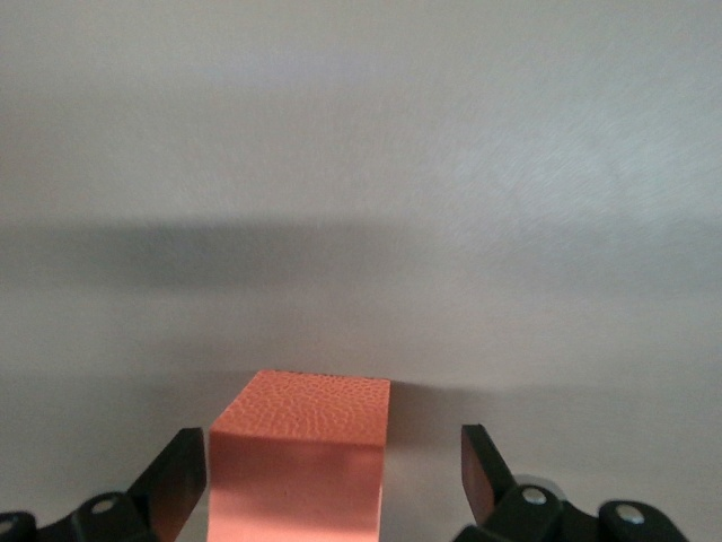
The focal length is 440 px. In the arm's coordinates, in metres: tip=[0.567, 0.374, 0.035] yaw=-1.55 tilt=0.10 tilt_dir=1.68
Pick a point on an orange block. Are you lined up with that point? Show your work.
Orange block: at (299, 440)
Where the gripper would land: (335, 431)
Error right in the picture ≈ -0.007 m
Error up in the picture ≈ 0.011 m, ignoring height (the point only appears below the landing spot because of the viewpoint)
Picture right, in the arm's axes = (cos(yaw), sin(yaw)) = (cos(-1.55), sin(-1.55)) = (0.021, -1.000)
Picture up, in the arm's axes = (-sin(yaw), cos(yaw)) = (1.000, 0.021)
Move = error right · picture right + error up · picture up = -0.007 · (0.021, -1.000) + 0.011 · (1.000, 0.021) = (0.011, 0.007) m
Goal = tip + move = (0.567, 0.374) + (0.011, 0.007) = (0.578, 0.381) m
Length of the move = √(0.011² + 0.007²) = 0.013 m
Lined up (within 0.02 m)? 0.013 < 0.02, so yes
